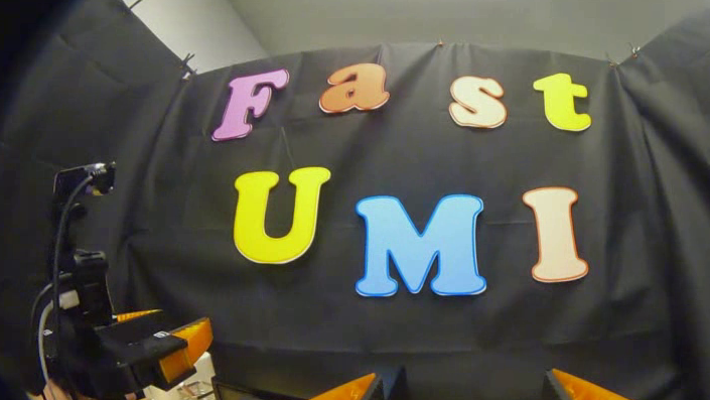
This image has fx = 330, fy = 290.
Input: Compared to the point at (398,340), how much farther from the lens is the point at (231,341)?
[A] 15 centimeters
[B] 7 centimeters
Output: A
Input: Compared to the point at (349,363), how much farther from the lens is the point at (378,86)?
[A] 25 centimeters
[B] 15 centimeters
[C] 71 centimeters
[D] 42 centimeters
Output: A
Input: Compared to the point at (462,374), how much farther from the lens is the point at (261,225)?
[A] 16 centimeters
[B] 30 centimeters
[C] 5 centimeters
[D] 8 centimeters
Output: B
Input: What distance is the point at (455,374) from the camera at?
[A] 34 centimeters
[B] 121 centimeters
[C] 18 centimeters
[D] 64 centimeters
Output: D
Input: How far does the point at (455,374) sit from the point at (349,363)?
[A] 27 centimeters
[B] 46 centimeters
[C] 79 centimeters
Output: A
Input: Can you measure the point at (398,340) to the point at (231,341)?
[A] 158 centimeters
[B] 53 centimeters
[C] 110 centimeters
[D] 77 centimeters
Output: B
